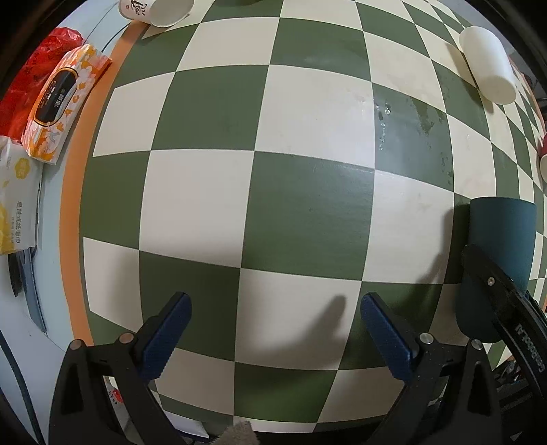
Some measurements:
Prompt: Tell me the distance from the viewpoint to pixel x=236, y=345. I need it in centimetres. Leave out the unit.
Response: 13.4

Prompt: What's the camera's distance to pixel x=431, y=258 in centimetres? Leave out the unit.
Response: 12.6

Prompt: Depth reading at pixel x=179, y=273 in centimetres? Leave out the unit.
Response: 13.2

Prompt: How much distance separates the camera from pixel x=183, y=198 in centimetres? Leave out the unit.
Response: 12.9

Prompt: Depth estimate for pixel x=365, y=167, please. I need it in centimetres. Leave out the unit.
Response: 12.4

Prompt: What is the depth value of pixel x=259, y=324 in centimetres? Leave out the unit.
Response: 13.2

Prompt: How far from the camera would you say pixel x=369, y=267 is in centimetres? Leave out the unit.
Response: 12.8

Prompt: Can you estimate how far pixel x=259, y=324 is from pixel x=179, y=273 in centimetres? Leave out the unit.
Response: 6.5

